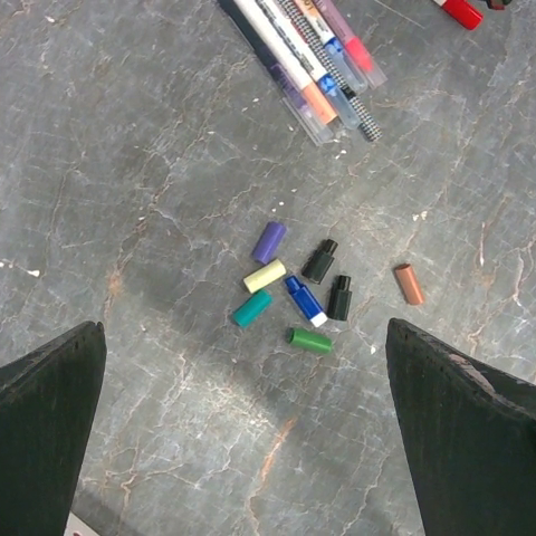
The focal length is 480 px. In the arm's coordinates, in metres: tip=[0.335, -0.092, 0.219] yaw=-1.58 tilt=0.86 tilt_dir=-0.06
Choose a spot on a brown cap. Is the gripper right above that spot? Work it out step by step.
Brown cap: pixel (404, 274)
Going straight down, the gripper lands at: (228, 287)
Gap right in the image ~ 0.132 m
Gap up in the image ~ 0.009 m
Image right, in the arm's axes = (cos(yaw), sin(yaw)) = (cos(-1.58), sin(-1.58)) = (-0.009, -1.000)
Image up, in the arm's axes = (-sin(yaw), cos(yaw)) = (1.000, -0.009)
Move = gap right * image right + gap up * image up = 0.132 * (-0.009, -1.000) + 0.009 * (1.000, -0.009) = (0.008, -0.132) m
Goal = tip + move = (0.335, -0.092) + (0.008, -0.132) = (0.343, -0.224) m
Distance to move = sqrt(0.008**2 + (-0.132)**2) = 0.132 m
Lined up (within 0.02 m)? 0.132 >= 0.02, so no
